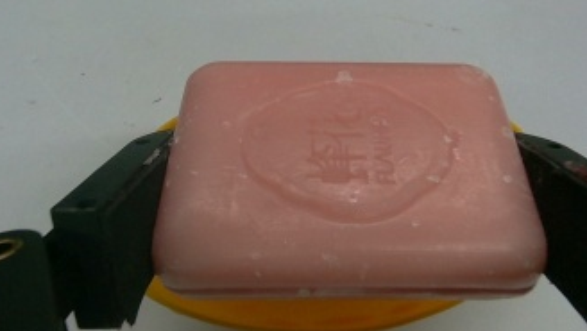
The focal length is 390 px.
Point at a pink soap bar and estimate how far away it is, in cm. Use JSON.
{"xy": [346, 192], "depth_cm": 7.3}
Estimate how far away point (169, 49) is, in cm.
20.2
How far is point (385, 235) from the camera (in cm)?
7.0
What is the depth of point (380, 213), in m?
0.071
